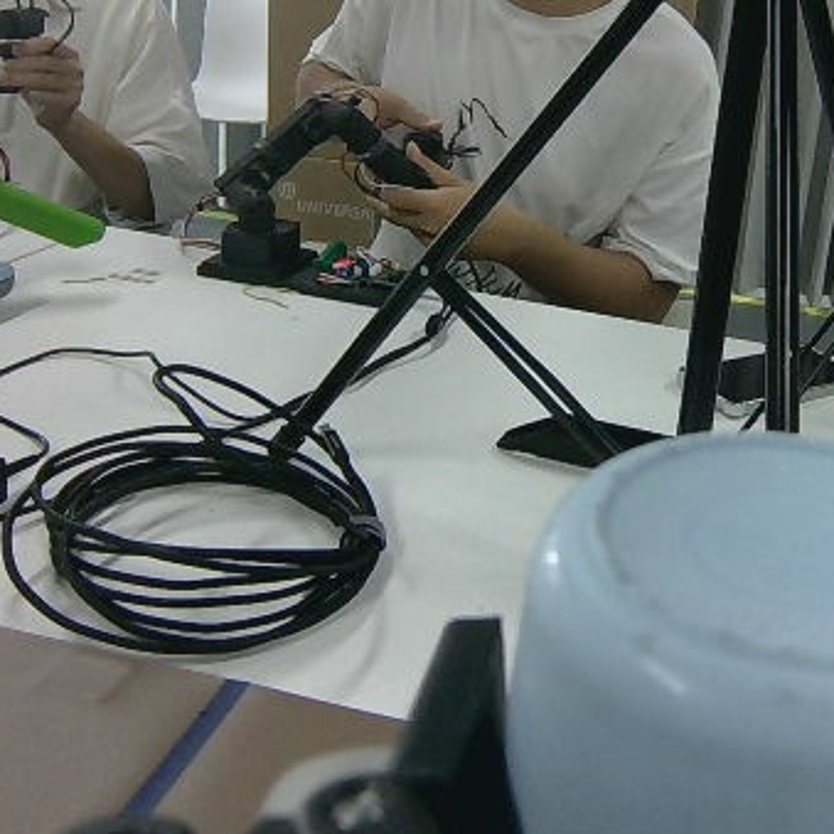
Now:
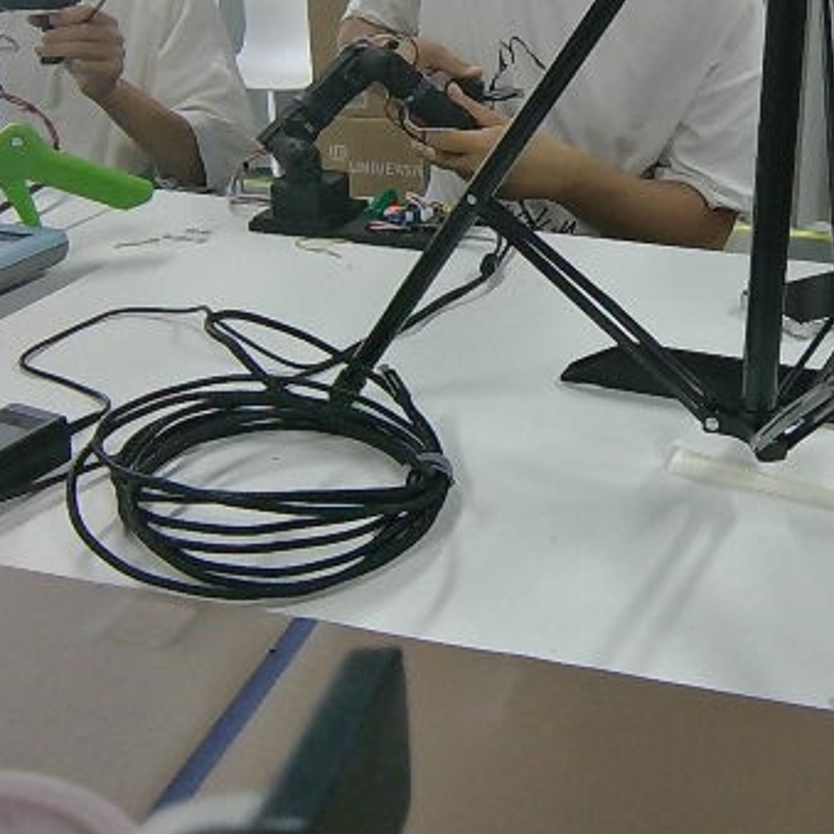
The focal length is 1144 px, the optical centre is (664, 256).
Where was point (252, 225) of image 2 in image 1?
[200, 269]
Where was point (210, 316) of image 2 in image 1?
[157, 367]
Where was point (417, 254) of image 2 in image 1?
[363, 312]
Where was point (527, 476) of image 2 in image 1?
[458, 542]
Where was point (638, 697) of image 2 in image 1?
hidden
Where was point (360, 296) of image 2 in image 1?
[304, 351]
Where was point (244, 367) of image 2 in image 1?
[184, 418]
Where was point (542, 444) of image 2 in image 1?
[475, 511]
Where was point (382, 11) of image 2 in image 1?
[345, 60]
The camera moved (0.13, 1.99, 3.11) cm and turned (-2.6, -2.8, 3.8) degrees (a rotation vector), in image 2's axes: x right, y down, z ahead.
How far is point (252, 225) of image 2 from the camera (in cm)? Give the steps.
In image 1: (200, 269)
Lens distortion: small
Corrected for the turn = (200, 269) rotated by (2.6, 2.8, -3.8) degrees = (264, 246)
Shift in y = 246 - 225 = 21 px
Pixels from centre = 246 - 256 = -10 px
Depth = (focal length · move down - pixels from centre · move ahead) / shift = (1144 · 1.99 - (-10) · 3.11) / 21 = (2276.56 - (-31.1)) / 21 = 2307.66 / 21 = 109.9 cm
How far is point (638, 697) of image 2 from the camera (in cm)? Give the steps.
In image 1: hidden, so can't triangulate
Depth ≈ 42.3 cm
